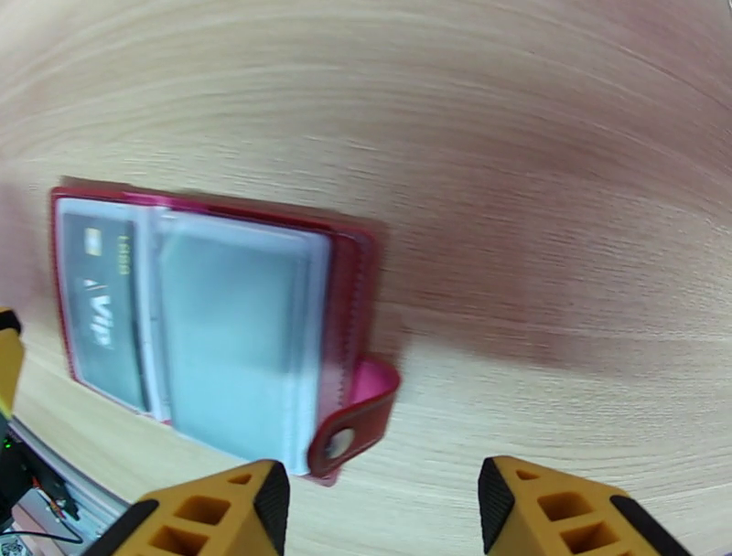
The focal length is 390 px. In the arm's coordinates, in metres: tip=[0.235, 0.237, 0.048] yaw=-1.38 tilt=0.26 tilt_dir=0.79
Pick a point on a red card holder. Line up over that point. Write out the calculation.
Red card holder: at (360, 385)
Going straight down, the gripper lands at: (404, 398)
Error right in the picture: about -0.015 m
Error up in the picture: about 0.007 m
Picture right, in the arm's axes = (cos(yaw), sin(yaw)) = (cos(-1.38), sin(-1.38)) = (0.190, -0.982)
Picture up, in the arm's axes = (-sin(yaw), cos(yaw)) = (0.982, 0.190)
Move = error right * picture right + error up * picture up = -0.015 * (0.190, -0.982) + 0.007 * (0.982, 0.190) = (0.004, 0.016) m
Target = tip + move = (0.235, 0.237) + (0.004, 0.016) = (0.239, 0.253) m
Length of the move = sqrt(0.004^2 + 0.016^2) = 0.016 m
Already lined up (within 0.02 m)? 0.016 < 0.02, so yes
